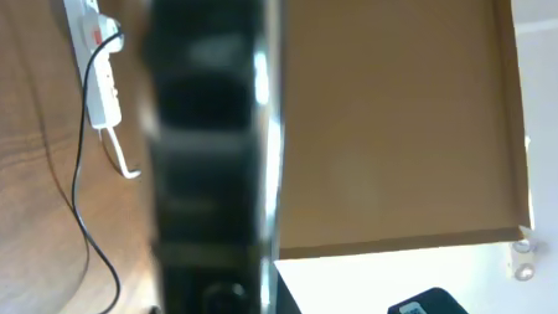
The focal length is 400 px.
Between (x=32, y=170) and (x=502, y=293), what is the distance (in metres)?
3.119

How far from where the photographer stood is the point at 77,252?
0.462 metres

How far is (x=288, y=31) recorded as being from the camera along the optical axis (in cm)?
90.4

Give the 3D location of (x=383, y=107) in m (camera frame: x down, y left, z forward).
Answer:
(-0.113, -0.232, 0.925)

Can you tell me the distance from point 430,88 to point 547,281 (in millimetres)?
2568

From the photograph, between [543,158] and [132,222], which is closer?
[132,222]

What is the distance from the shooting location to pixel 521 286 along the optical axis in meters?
2.842

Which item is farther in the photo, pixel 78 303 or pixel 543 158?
pixel 543 158

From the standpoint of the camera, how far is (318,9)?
89.5cm

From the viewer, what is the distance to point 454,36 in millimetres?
898

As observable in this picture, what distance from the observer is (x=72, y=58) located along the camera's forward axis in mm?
510

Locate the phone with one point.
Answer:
(210, 132)

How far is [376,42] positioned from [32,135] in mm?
729

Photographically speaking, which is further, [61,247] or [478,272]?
[478,272]

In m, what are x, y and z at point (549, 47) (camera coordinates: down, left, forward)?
(-0.650, -1.594, 2.485)

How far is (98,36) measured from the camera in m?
0.502

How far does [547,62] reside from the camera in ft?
8.230

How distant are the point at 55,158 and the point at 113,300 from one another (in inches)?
8.61
